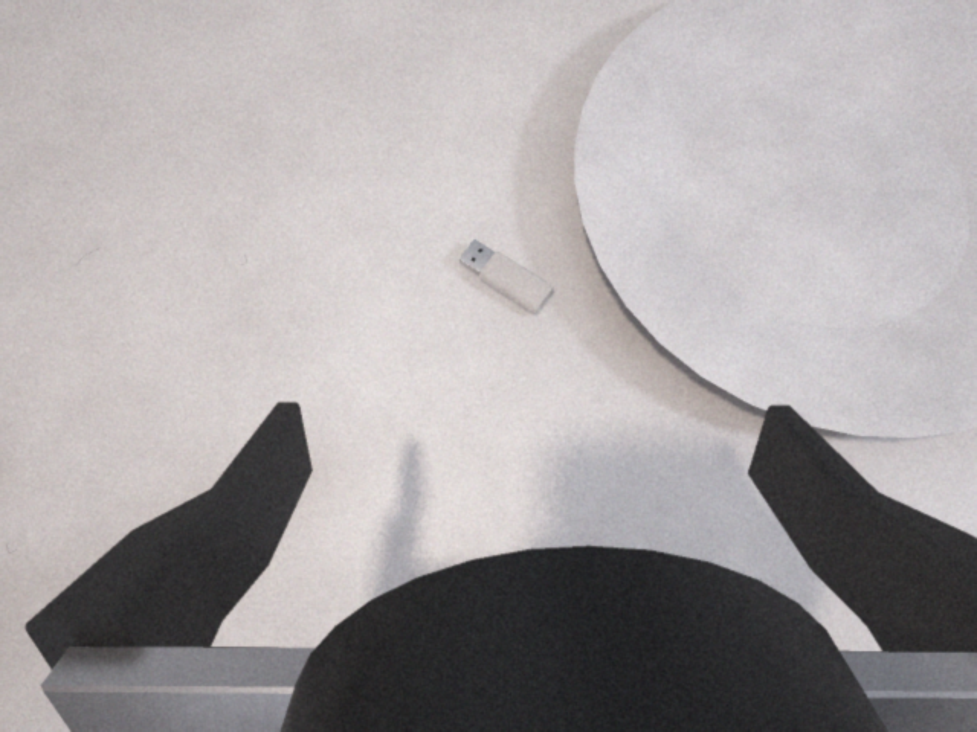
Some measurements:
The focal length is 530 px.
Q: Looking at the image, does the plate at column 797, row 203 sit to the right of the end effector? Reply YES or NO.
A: YES
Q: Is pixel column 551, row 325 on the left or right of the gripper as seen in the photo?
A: Relative to the gripper, pixel column 551, row 325 is on the right.
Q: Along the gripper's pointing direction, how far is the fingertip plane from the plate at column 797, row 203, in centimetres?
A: Ignoring sideways offset, the plate at column 797, row 203 is ahead of the fingertips along the gripper's pointing direction by 14.7 cm.
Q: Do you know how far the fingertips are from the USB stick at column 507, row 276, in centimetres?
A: From the end effector fingertips to the USB stick at column 507, row 276 it is 11.8 cm.
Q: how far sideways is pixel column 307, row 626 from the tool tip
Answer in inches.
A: The side-to-side move that centers the gripper on pixel column 307, row 626 is 3.1 in to the left.
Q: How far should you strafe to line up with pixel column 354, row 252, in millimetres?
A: Centering the tool tip on pixel column 354, row 252 calls for a sideways translation of 71 mm to the left.
